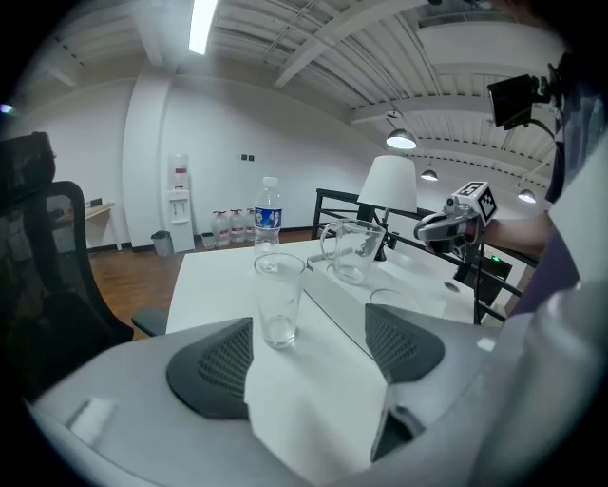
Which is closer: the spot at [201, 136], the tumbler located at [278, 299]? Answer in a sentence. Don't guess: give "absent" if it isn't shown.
The nearer to the camera, of the spot at [201, 136] and the tumbler located at [278, 299], is the tumbler located at [278, 299].
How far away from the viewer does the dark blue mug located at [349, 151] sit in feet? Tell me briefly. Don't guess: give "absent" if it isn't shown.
absent
